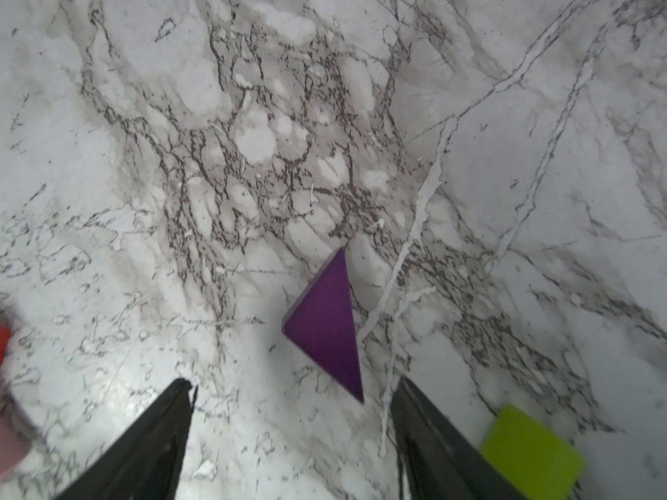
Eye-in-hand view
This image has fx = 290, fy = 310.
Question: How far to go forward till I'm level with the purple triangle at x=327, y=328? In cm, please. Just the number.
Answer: 3.0

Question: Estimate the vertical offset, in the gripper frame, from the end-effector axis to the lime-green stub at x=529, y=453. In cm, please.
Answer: down: 4.2

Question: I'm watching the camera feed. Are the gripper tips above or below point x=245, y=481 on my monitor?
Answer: above

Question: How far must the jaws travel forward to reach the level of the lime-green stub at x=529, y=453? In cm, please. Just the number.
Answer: 0.9

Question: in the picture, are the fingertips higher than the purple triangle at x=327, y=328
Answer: no

